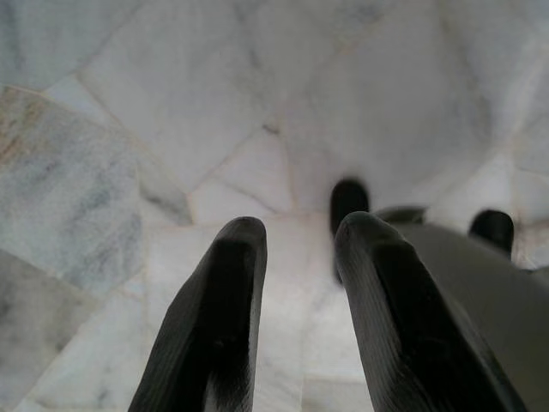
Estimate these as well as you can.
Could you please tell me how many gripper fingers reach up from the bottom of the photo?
There are two gripper fingers.

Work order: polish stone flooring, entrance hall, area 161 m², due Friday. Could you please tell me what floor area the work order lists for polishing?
161 m²

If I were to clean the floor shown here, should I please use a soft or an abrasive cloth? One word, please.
Soft

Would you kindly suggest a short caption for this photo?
Looking down at a pale stone floor

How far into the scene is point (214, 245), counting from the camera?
Looks like 9.2 cm.

